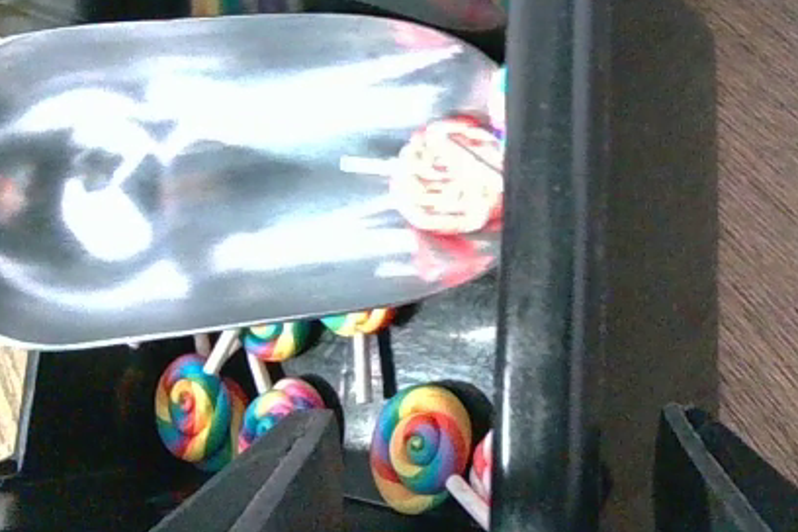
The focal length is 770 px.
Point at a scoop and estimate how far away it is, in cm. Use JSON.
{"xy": [133, 178], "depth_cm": 14.0}
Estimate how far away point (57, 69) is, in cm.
13.8
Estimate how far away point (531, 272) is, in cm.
7.5
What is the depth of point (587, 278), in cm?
7.3
